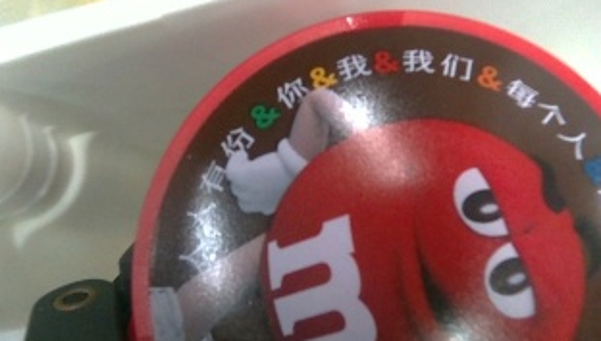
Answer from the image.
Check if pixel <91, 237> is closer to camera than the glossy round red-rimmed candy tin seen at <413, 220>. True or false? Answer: False
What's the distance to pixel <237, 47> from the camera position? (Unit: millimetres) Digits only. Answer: 68
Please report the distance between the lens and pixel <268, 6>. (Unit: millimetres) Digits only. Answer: 61
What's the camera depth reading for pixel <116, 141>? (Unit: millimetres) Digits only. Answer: 86
